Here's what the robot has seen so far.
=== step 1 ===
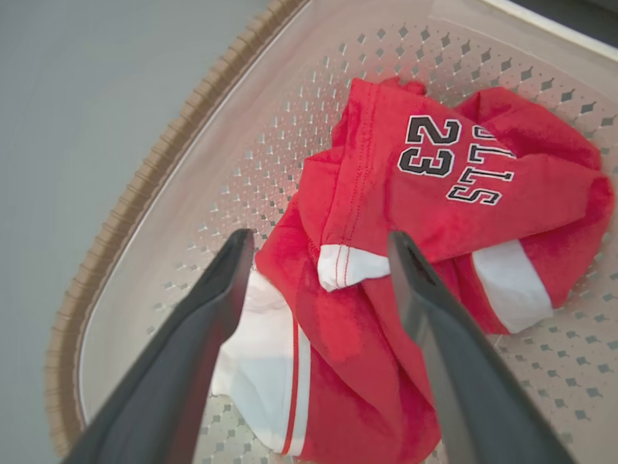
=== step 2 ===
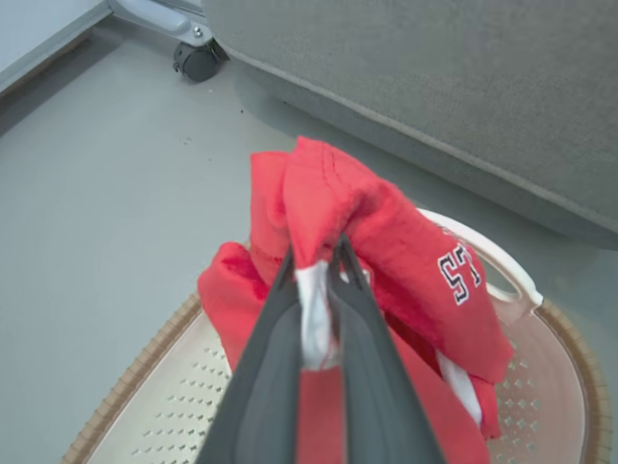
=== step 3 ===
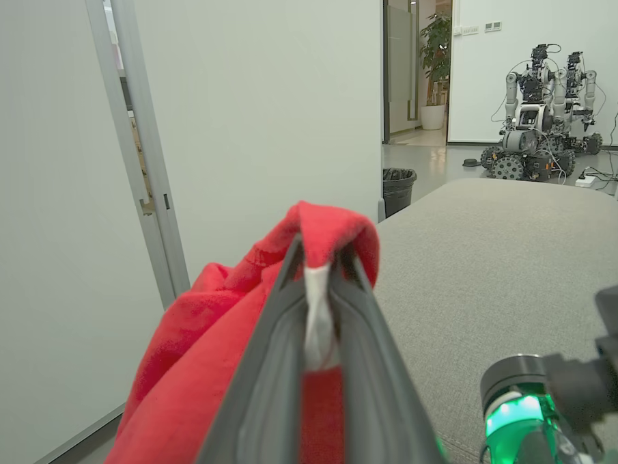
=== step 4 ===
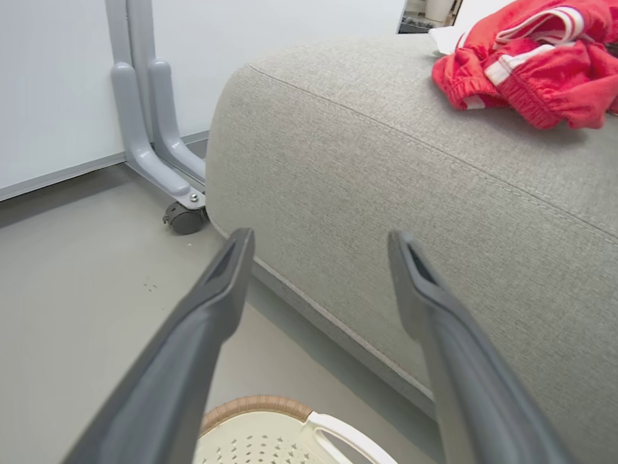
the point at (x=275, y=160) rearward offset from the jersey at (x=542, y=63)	99 millimeters
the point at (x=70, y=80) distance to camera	492 millimeters
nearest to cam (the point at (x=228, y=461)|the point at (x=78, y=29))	The point at (x=228, y=461)
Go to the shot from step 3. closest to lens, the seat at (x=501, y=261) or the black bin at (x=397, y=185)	The seat
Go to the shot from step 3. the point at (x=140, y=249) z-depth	708 millimeters
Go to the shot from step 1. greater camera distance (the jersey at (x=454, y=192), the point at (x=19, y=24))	The point at (x=19, y=24)
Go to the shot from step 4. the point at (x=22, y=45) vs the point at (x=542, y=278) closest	The point at (x=542, y=278)
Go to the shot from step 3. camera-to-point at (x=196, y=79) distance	724 millimeters
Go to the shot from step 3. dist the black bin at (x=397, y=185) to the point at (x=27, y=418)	1388 millimeters
